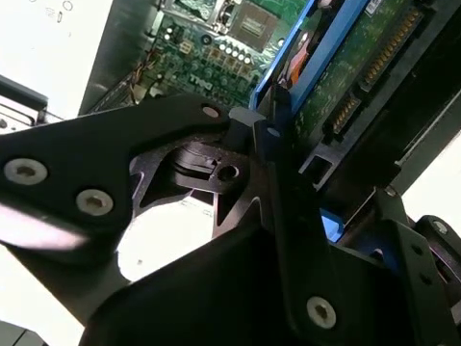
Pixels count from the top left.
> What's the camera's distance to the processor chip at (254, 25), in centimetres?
Looks like 39.8cm.
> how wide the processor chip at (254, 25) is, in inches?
Roughly 1.6in.
